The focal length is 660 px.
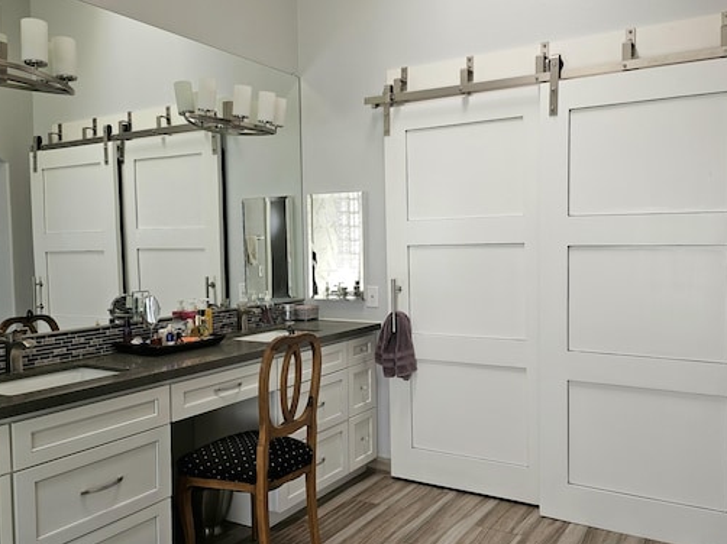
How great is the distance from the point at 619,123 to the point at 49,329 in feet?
8.14

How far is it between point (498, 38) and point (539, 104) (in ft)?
1.47

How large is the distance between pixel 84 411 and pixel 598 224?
219 centimetres

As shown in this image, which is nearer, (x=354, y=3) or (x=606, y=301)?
(x=606, y=301)

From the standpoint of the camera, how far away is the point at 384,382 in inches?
145

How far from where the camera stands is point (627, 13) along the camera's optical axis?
9.67 feet

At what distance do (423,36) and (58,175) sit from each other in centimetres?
197

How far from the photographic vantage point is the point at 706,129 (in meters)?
2.70

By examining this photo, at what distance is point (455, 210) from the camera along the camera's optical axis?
132 inches

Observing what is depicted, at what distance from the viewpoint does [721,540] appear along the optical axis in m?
2.71

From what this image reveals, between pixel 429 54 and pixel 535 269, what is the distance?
1274 millimetres

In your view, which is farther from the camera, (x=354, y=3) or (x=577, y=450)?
(x=354, y=3)

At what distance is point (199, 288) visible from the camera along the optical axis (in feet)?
10.6

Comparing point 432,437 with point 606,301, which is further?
point 432,437

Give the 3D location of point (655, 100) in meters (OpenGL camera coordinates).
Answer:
(1.23, 0.73, -2.80)

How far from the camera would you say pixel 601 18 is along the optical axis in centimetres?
301

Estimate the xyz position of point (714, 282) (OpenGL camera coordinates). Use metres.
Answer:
(1.44, -0.04, -2.71)

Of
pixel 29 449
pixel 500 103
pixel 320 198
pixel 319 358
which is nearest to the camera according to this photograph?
pixel 29 449

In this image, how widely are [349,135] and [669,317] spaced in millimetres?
1934

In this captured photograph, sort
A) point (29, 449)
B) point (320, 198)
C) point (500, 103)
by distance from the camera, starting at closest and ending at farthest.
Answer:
point (29, 449) → point (500, 103) → point (320, 198)

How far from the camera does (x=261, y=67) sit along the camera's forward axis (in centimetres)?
366

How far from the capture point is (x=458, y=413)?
11.2ft

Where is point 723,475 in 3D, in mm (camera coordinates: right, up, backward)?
(1484, -839, -2715)
